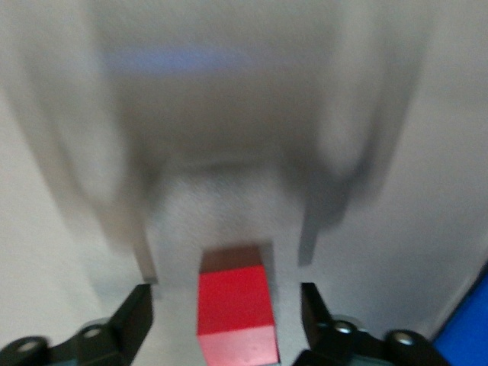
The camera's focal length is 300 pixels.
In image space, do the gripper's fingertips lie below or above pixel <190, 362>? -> Above.
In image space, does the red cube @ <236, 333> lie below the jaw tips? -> Yes.
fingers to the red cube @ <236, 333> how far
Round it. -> 3 centimetres.
